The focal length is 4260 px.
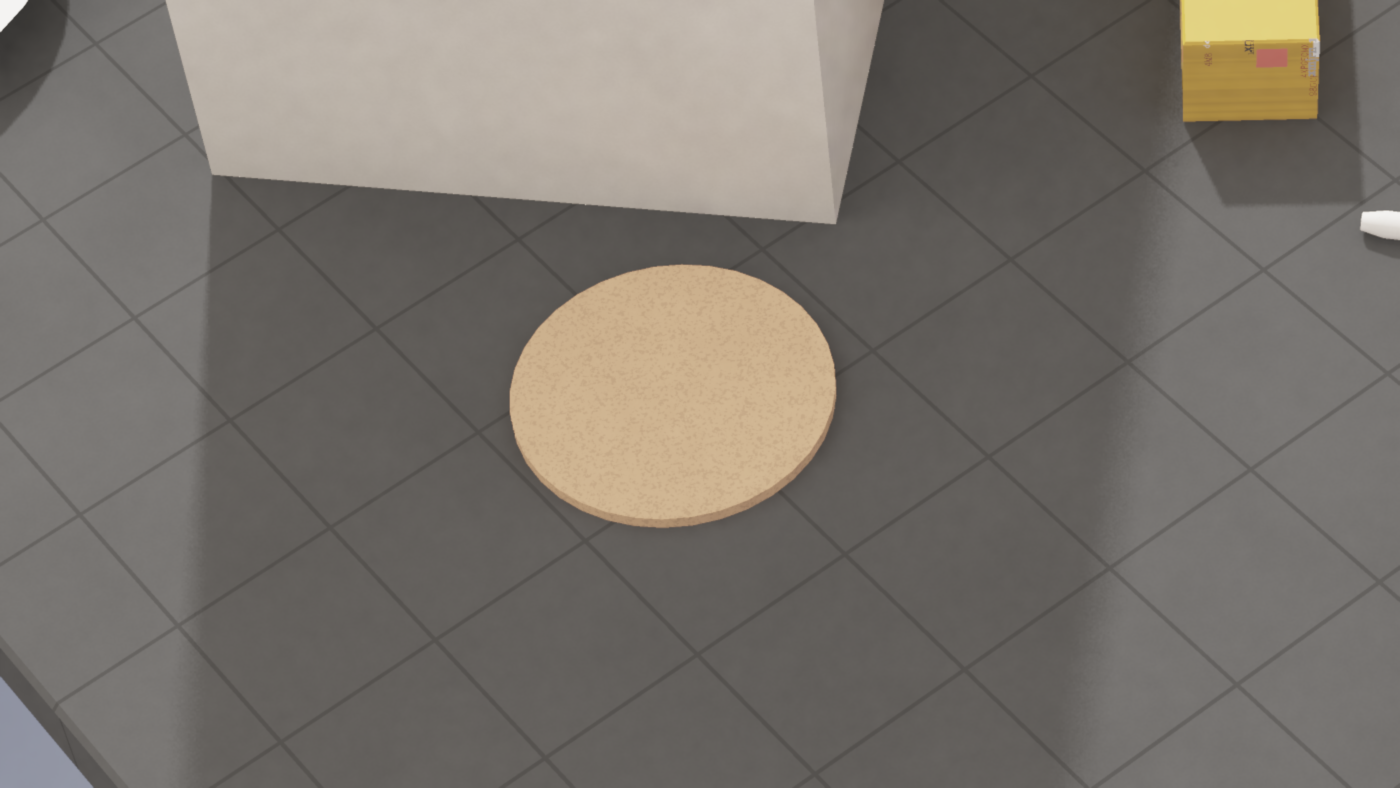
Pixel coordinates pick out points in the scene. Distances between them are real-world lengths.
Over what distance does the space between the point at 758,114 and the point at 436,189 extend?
0.12 meters

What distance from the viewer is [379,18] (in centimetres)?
127.4

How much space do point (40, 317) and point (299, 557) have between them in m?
0.13

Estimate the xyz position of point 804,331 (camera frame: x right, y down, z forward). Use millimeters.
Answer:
(31, -19, 1278)

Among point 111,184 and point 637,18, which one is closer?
point 637,18

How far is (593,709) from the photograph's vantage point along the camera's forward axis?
1.20 metres

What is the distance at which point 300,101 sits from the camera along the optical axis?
4.299 feet

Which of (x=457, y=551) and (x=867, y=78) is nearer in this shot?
(x=457, y=551)

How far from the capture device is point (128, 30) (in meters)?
1.39

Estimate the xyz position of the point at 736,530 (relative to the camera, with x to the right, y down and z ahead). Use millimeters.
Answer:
(11, 40, 1238)

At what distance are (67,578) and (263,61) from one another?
17.1 cm

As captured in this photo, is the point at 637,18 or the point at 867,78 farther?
the point at 867,78

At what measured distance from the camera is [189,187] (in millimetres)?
1343

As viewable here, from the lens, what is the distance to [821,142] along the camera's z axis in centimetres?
128.1

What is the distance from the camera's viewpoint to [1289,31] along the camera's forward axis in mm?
1294

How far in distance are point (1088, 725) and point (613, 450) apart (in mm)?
169

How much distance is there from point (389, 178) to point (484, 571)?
0.16 metres

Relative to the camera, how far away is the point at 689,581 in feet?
4.03

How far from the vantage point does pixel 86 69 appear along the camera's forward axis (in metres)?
1.38

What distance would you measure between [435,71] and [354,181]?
2.50 inches

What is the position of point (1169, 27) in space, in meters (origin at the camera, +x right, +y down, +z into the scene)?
(0.149, -0.116, 1.349)
